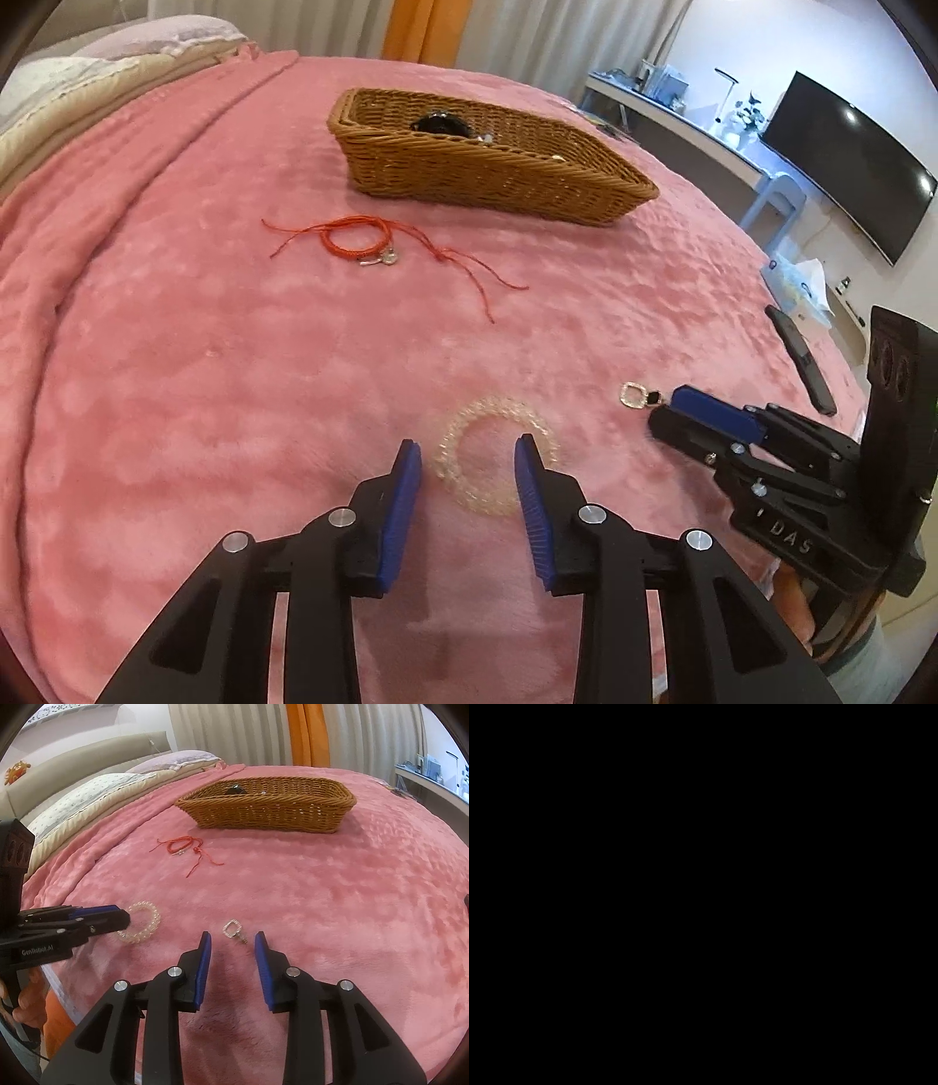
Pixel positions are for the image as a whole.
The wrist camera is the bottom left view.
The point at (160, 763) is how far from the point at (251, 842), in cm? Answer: 96.6 centimetres.
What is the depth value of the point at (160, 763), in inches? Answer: 30.1 inches.
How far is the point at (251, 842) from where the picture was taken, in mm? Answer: 239 millimetres.
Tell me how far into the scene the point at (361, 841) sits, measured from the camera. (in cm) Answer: 20.8 centimetres.
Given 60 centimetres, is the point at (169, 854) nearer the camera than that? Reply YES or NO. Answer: YES.
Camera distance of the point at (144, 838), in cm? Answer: 33.6 centimetres.
